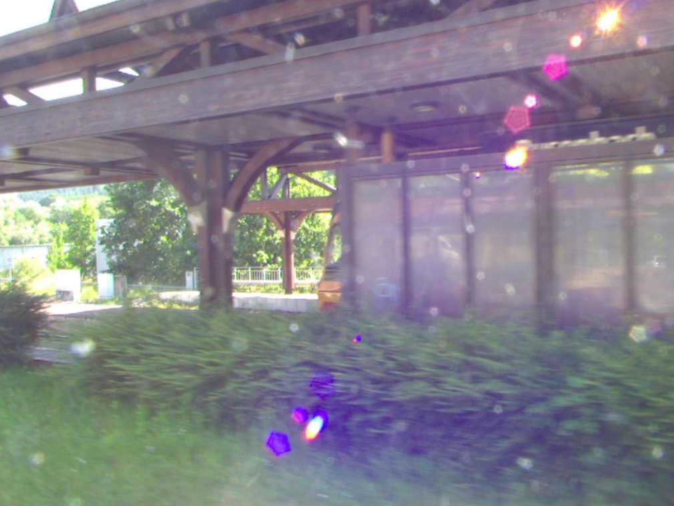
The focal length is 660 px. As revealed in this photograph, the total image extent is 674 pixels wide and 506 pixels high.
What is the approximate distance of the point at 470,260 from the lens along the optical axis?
5278 mm

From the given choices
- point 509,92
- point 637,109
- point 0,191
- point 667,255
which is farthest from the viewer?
point 0,191

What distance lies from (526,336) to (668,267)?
1312 millimetres

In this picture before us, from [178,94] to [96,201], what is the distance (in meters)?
70.7

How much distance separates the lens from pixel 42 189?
13.5 meters

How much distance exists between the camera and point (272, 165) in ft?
27.9

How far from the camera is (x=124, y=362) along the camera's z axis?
5.79 m

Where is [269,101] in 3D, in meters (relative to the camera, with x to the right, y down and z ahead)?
(-0.57, -1.26, 5.81)

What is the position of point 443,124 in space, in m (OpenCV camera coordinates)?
(1.20, -1.38, 7.24)

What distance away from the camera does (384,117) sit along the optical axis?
655 cm

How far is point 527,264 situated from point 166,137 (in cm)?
476

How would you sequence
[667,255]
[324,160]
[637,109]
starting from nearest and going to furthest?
1. [667,255]
2. [637,109]
3. [324,160]

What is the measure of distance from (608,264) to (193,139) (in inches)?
205

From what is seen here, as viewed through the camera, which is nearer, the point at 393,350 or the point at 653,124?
the point at 393,350

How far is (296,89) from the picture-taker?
5.63m

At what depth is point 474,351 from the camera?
15.1 feet

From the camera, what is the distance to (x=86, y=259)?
73.0m

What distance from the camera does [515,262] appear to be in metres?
5.08

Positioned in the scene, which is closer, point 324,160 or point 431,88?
point 431,88

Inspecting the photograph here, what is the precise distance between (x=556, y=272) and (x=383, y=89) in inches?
75.3

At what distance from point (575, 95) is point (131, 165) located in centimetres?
702

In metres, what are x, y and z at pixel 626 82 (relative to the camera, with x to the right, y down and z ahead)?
(2.34, -1.33, 5.09)

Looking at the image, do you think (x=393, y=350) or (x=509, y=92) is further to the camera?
(x=509, y=92)
